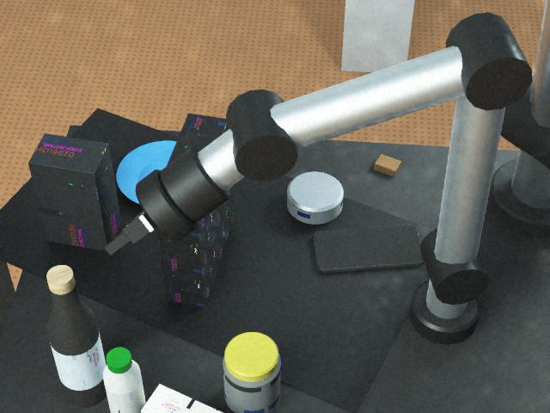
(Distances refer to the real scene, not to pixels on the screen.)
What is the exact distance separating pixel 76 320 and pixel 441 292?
0.455 meters

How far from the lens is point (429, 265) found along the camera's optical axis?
1295 millimetres

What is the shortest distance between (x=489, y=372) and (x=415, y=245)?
227mm

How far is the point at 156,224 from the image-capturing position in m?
1.121

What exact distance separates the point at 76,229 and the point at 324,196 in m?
0.367

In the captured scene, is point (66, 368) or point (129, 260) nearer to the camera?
point (66, 368)

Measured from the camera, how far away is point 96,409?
1.290 metres

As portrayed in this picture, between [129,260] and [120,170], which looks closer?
[129,260]

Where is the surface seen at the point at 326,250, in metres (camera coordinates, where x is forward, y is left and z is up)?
(1.462, -0.076, -0.064)

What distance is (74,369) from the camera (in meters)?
1.228

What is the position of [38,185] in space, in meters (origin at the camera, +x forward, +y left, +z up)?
(1.397, 0.329, 0.029)

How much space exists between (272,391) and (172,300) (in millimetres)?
232

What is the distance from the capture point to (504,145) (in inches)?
110.01

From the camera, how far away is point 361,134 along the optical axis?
2824 mm

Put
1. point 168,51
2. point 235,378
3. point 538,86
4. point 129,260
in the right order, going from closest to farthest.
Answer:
point 235,378
point 538,86
point 129,260
point 168,51

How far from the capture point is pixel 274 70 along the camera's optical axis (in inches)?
118.75

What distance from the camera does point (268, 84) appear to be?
2972mm
